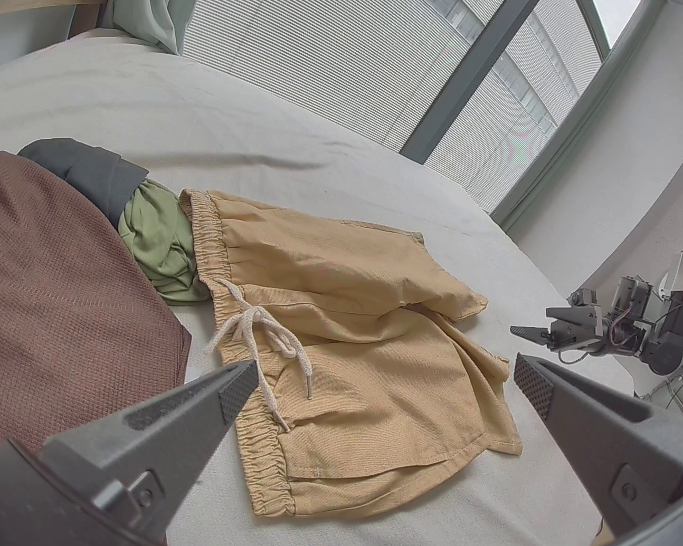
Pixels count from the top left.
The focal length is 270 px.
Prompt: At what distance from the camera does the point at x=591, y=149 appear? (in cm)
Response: 131.2 centimetres.

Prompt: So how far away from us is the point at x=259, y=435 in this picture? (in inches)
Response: 7.6 inches.

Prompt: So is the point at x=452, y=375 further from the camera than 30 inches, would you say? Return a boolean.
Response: False

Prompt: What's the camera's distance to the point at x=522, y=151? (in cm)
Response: 154.6 centimetres.

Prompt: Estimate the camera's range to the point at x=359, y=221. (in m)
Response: 0.497 metres.

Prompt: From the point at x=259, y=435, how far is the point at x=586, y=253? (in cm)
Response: 216.5 centimetres.

